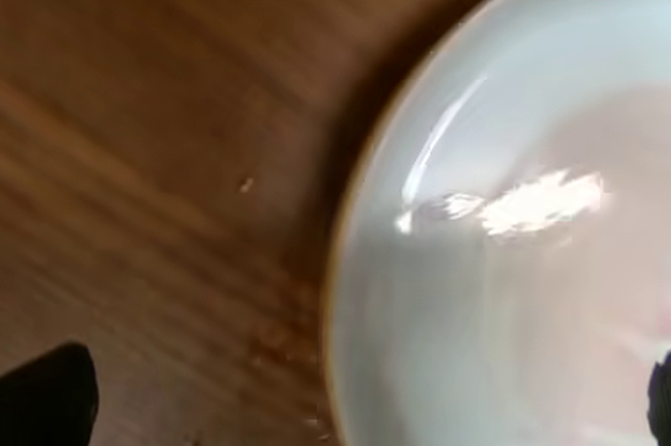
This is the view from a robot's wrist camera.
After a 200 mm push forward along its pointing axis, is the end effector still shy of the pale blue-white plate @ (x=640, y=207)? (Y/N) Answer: N
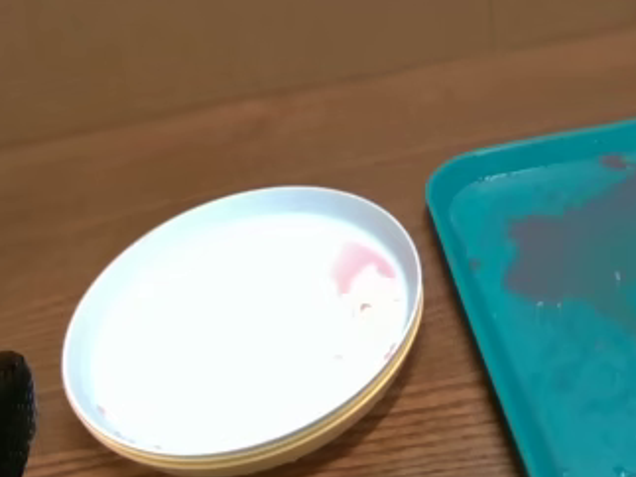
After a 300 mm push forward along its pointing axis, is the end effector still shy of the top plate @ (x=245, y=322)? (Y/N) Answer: N
